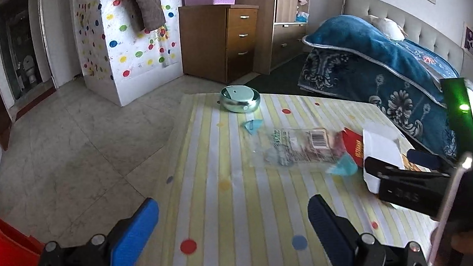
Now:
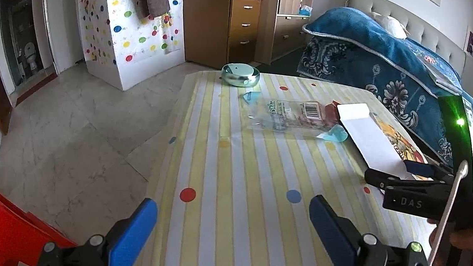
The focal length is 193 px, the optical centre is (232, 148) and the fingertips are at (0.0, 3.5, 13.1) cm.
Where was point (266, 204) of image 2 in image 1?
[271, 255]
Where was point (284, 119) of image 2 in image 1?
[289, 152]
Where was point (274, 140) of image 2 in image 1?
[278, 179]
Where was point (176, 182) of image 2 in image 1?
[176, 228]
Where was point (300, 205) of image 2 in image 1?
[306, 252]
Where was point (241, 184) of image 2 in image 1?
[244, 235]
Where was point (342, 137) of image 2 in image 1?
[351, 170]
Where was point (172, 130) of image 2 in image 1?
[169, 164]
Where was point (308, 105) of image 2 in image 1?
[315, 133]
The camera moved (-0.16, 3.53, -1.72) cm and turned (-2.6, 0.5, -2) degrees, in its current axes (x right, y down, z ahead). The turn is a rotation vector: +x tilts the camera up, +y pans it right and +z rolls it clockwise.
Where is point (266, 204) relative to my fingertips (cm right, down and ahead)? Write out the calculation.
Same point in image 1: (271, 255)
Lens distortion: too large to triangulate
Depth ≈ 16.6 cm
Right of the camera ≈ 3.0 cm
Down from the camera ≈ 5.0 cm
Offset = (right, down, depth) − fingertips = (3.0, 5.0, 16.6) − (0.0, 3.5, 13.1) = (3.0, 1.5, 3.5) cm
Between the fingers? no
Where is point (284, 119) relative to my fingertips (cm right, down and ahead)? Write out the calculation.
Same point in image 1: (289, 152)
Lens distortion: small
With the camera's turn undone = (289, 152) rotated by (2.6, -0.5, 2) degrees = (287, 145)
Shift in y = 145 − 119 = 26 px
Pixels from centre = 145 − 148 = -3 px
Depth = (focal length × move down − pixels from centre × move ahead) ÷ shift = (193 × 3.53 − (-3) × (-1.72)) ÷ 26 = (681.29 − 5.16) ÷ 26 = 676.13 ÷ 26 = 26.0 cm
Right of the camera = (x − centre x) × depth ÷ focal length = (284 − 232) × 26.0 ÷ 193 = 7.0 cm
Down from the camera = (y − centre y) × depth ÷ focal length = (119 − 148) × 26.0 ÷ 193 = -3.9 cm
Offset = (right, down, depth) − fingertips = (7.0, -3.9, 26.0) − (0.0, 3.5, 13.1) = (7.0, -7.4, 12.9) cm
Between the fingers? no
